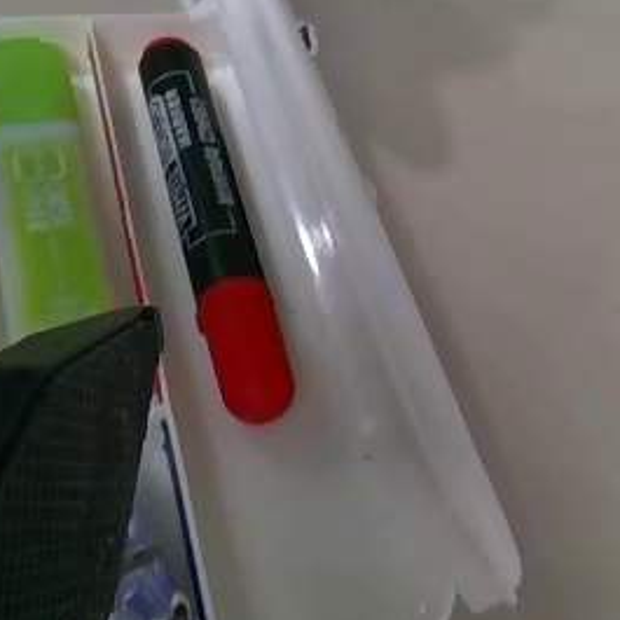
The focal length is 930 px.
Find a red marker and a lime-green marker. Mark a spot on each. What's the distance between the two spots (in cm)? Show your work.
Red marker: at (235, 312), depth: about 21.2 cm
Lime-green marker: at (22, 113), depth: about 24.1 cm
Difference across the image: about 8.0 cm
Depth difference = 24.1 - 21.2 = 2.9 cm
Straight-line distance = sqrt(difference across the image^2 + depth difference^2) = sqrt(8.0^2 + 2.9^2) = 8.5 cm
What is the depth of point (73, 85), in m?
0.261
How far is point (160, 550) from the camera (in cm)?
18.5
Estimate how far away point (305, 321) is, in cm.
23.5
